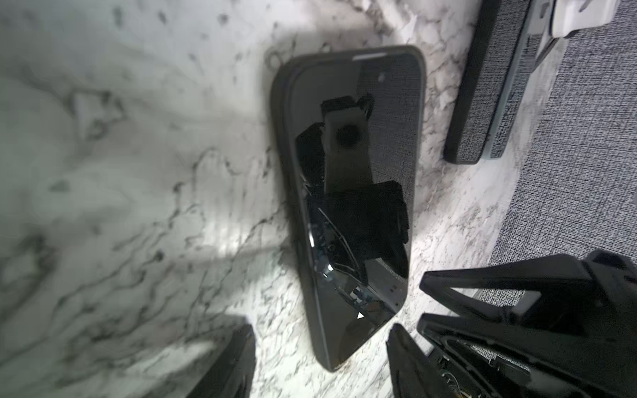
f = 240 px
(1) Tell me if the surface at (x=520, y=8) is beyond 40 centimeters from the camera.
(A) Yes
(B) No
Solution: (B)
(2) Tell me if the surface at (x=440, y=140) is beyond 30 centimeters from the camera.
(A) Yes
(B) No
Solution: (B)
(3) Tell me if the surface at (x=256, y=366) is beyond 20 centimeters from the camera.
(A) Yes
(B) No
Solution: (B)
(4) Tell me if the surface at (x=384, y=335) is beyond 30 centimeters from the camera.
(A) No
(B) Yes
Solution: (A)
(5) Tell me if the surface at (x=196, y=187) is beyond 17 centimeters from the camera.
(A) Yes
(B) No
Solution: (B)
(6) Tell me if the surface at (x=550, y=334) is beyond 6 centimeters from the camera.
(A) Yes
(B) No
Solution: (A)
